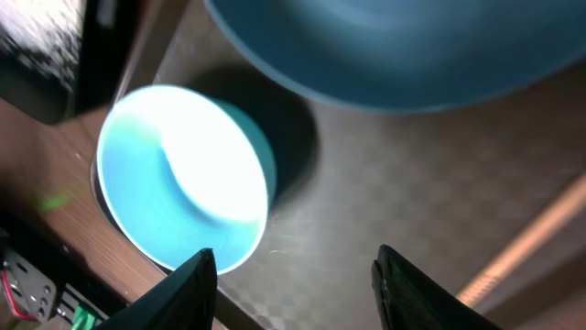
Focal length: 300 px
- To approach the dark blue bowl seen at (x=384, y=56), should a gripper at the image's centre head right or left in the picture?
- Right
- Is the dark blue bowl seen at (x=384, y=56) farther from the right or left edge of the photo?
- Left
